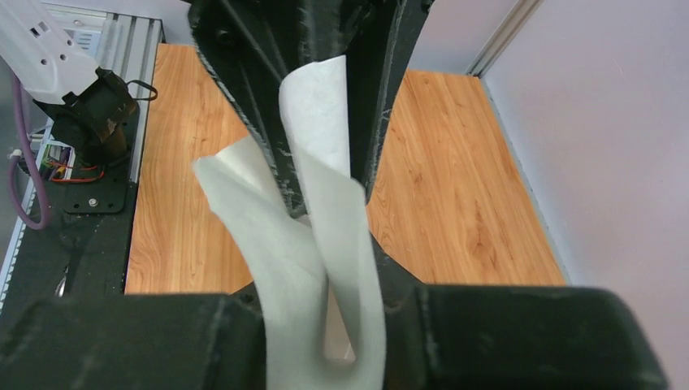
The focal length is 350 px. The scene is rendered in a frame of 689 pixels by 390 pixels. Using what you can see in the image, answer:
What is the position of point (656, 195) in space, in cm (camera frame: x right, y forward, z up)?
(47.1, 51.6, -0.4)

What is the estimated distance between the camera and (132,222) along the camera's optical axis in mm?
482

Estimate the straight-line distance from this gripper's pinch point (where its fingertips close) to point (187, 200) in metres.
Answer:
0.430

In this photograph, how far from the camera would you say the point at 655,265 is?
0.517 m

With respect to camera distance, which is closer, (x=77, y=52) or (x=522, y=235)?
(x=77, y=52)

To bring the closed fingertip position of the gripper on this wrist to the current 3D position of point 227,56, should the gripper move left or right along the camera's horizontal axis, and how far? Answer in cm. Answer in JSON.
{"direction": "left", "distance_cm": 3.4}

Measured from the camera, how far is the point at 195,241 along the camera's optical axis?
0.491 m

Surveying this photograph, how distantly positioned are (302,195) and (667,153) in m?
0.636

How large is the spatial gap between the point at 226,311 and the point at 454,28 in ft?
2.848

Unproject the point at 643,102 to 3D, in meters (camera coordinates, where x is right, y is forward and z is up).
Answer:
(0.468, 0.535, 0.140)

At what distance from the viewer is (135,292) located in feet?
1.449

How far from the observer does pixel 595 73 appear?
0.607m

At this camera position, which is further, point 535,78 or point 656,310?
point 535,78

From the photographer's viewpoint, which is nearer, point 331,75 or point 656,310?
point 331,75

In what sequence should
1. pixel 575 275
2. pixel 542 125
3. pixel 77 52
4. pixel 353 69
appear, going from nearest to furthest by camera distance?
pixel 353 69 < pixel 77 52 < pixel 575 275 < pixel 542 125

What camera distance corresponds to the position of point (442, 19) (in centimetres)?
75.0

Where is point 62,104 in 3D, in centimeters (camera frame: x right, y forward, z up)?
(-30.2, 37.4, 9.6)

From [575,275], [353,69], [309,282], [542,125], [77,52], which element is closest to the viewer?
[309,282]

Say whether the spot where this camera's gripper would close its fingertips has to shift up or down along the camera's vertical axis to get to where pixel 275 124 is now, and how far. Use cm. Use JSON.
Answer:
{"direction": "up", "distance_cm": 4.1}

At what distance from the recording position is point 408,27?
11.9 centimetres

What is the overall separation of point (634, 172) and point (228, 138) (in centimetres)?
65.6

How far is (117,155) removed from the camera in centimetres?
49.1

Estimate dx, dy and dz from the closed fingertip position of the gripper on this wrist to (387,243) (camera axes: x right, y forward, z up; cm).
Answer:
(8.1, 41.9, -6.4)

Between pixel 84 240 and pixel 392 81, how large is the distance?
1.616 ft

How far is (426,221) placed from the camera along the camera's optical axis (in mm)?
609

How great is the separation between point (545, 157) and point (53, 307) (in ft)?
2.637
